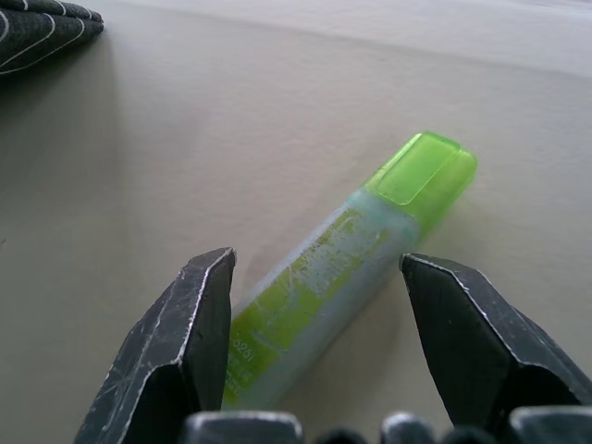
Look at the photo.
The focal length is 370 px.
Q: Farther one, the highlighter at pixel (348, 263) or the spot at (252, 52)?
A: spot at (252, 52)
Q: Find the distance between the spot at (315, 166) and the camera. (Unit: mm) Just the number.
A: 138
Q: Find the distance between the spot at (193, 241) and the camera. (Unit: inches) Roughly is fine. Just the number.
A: 5
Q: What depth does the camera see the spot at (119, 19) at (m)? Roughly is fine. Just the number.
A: 0.19
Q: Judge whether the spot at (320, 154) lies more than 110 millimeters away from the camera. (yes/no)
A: Yes.
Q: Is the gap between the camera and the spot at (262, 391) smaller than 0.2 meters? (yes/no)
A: Yes.
